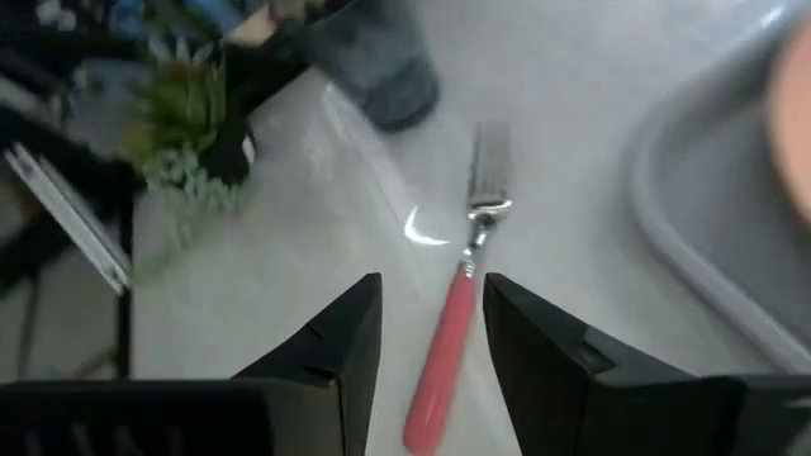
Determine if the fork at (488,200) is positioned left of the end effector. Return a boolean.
false

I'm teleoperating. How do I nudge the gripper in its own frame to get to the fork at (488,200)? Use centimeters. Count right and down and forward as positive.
[4.4, 2.3, 16.4]

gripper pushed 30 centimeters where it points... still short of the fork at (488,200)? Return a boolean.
false

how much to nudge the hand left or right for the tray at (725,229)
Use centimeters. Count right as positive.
15.0

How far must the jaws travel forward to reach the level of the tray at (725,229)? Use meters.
0.095

